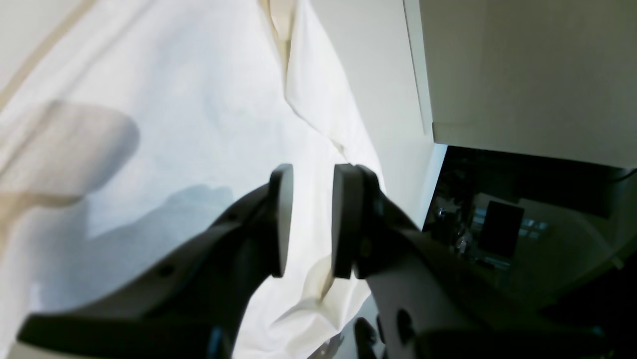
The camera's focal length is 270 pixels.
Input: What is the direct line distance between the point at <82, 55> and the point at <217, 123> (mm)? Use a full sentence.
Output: From the point at <82, 55> to the point at <217, 123> it is 72 mm.
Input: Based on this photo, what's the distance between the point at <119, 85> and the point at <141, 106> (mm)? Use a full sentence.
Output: A string stretched from the point at <119, 85> to the point at <141, 106> would measure 13 mm.
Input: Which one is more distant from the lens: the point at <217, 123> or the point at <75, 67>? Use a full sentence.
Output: Comparing how far the point at <217, 123> and the point at <75, 67> are from the camera, the farther is the point at <217, 123>.
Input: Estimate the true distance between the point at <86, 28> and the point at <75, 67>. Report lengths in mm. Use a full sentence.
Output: Measured point to point, the point at <86, 28> and the point at <75, 67> are 19 mm apart.
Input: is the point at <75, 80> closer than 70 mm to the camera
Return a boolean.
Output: False
